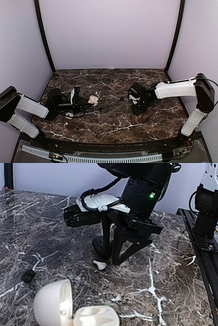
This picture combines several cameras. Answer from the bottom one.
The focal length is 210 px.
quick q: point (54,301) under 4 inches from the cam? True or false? True.
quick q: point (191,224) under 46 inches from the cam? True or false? True.
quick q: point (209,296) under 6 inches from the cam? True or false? False.
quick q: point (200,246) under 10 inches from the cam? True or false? False.
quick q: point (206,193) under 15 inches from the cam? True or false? False.
